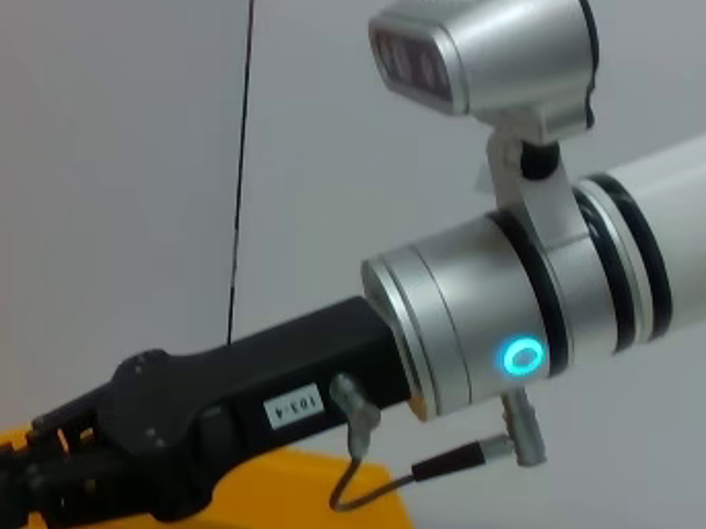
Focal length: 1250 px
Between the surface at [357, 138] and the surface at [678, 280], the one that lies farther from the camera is the surface at [357, 138].
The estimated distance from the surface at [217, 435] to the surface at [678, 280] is 15.8cm.
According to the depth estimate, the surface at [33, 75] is 69.0cm from the camera.
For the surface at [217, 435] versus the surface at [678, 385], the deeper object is the surface at [678, 385].
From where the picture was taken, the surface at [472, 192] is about 90.7cm away.
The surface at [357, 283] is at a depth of 93.4cm.
